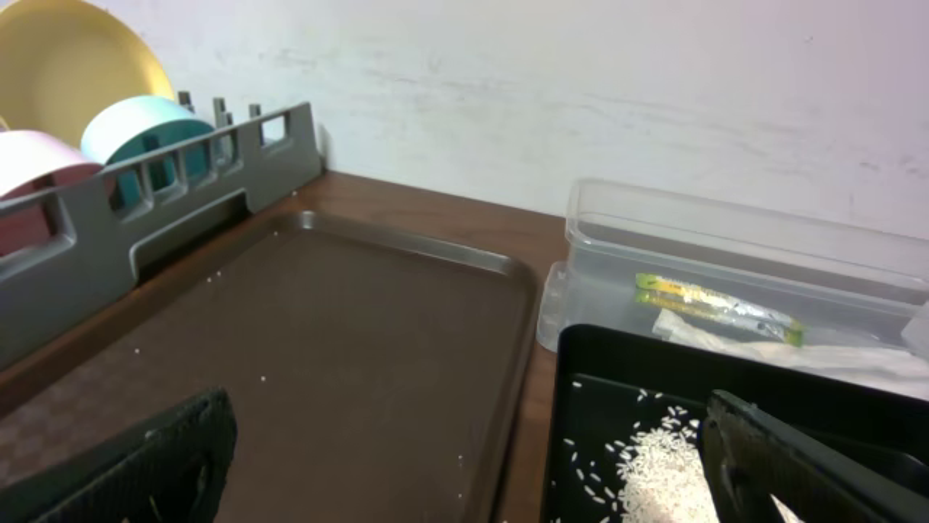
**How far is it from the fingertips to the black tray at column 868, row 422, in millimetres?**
365 millimetres

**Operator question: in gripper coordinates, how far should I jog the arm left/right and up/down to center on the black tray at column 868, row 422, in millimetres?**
right by 277 millimetres and down by 161 millimetres

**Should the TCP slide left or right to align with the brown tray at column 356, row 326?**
left

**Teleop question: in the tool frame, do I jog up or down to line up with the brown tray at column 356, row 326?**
down

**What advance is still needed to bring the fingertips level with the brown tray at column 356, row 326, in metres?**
0.251 metres

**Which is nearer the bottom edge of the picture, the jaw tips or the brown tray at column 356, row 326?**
the jaw tips

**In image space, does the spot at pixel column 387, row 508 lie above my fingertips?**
no

